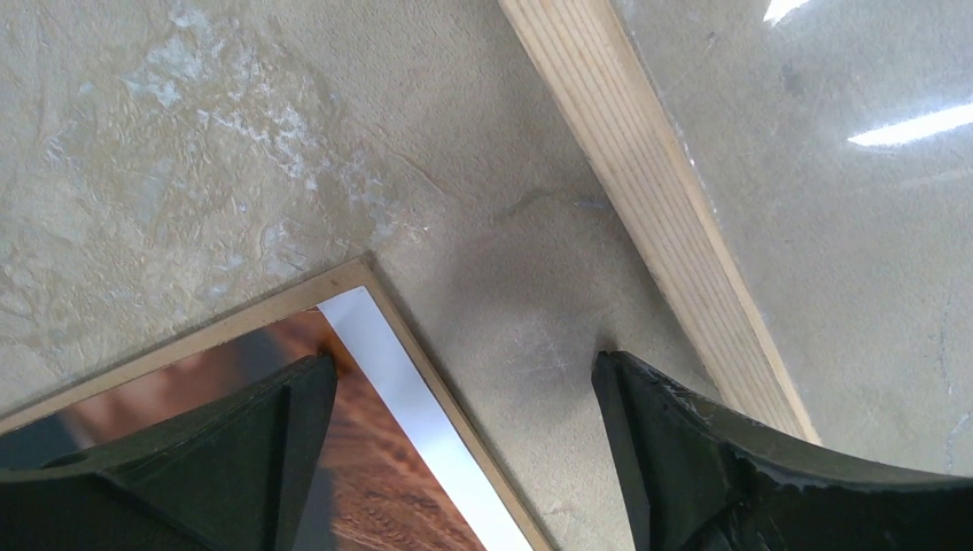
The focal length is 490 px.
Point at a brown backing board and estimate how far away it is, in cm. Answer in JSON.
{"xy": [569, 31], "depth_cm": 10.5}
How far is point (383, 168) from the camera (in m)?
0.128
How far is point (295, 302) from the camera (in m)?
0.142
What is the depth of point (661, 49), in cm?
11.3
